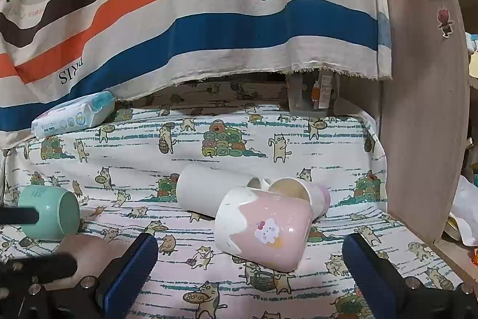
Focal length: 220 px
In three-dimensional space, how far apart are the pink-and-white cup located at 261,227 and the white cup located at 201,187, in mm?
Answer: 138
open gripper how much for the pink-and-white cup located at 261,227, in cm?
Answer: 9.6
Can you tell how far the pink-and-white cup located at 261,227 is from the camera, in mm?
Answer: 211
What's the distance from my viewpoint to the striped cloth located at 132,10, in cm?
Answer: 30.9
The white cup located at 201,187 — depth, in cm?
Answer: 31.8
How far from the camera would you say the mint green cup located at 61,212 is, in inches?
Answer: 9.1
